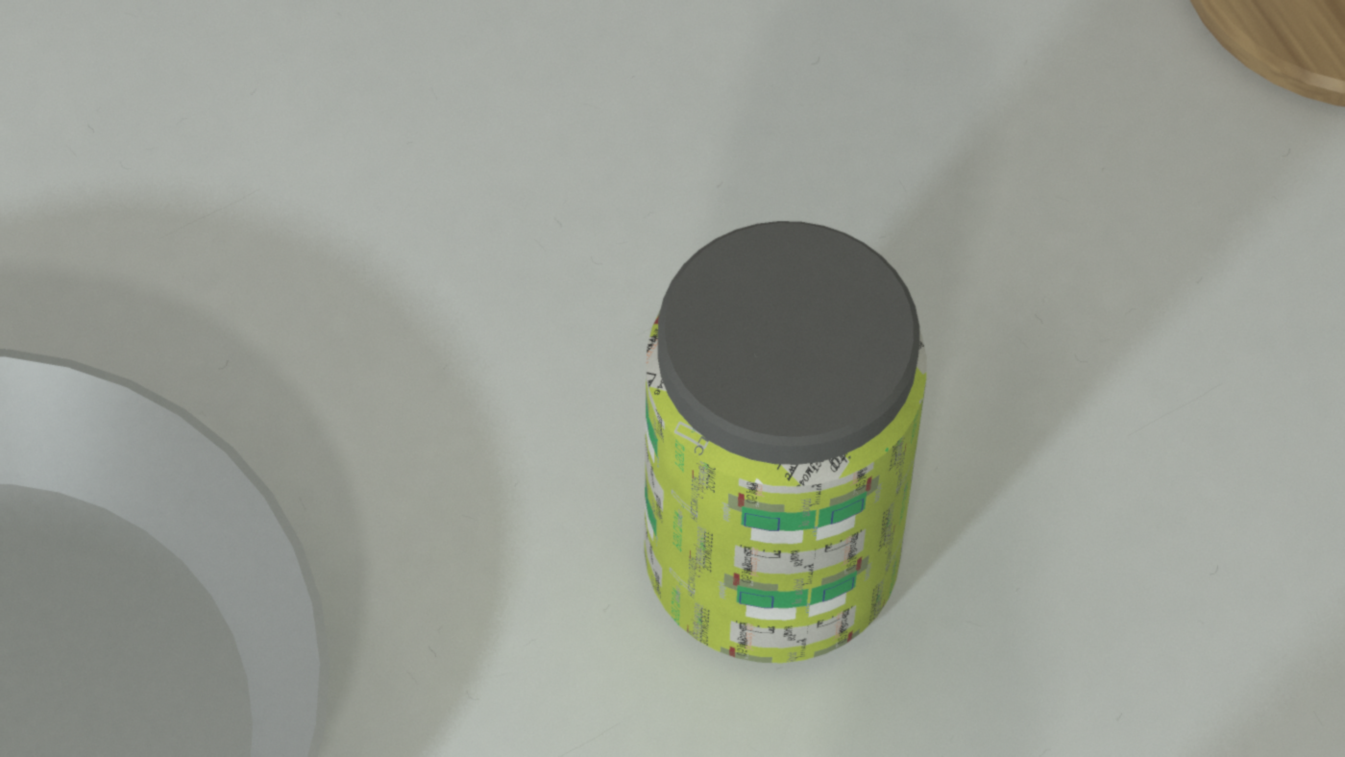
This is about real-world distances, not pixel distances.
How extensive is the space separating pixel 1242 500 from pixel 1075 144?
147 mm

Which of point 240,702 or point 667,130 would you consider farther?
point 667,130

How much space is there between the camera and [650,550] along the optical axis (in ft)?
3.70

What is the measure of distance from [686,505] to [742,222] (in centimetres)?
18.2

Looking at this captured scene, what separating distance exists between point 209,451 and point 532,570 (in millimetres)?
111

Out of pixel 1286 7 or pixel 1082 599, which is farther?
pixel 1286 7

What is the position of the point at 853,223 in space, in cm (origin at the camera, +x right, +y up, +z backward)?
(6.2, 5.3, -122.2)

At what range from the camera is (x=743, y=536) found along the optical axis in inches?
41.74

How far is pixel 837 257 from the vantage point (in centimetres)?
104.5

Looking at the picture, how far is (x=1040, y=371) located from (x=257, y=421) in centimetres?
26.1

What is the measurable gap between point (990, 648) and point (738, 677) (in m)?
0.08

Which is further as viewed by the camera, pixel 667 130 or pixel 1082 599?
pixel 667 130

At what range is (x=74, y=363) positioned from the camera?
113.8 cm

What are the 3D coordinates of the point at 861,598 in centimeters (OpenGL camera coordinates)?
(5.9, -6.9, -111.3)

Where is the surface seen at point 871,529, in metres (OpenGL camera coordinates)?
(0.060, -0.046, -1.074)

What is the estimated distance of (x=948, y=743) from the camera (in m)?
1.12

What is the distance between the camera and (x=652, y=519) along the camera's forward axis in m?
1.10

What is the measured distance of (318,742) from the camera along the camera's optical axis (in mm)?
1073

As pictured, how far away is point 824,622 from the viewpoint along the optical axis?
1112 millimetres

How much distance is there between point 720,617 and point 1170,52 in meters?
0.29

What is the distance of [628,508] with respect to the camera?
3.823 feet
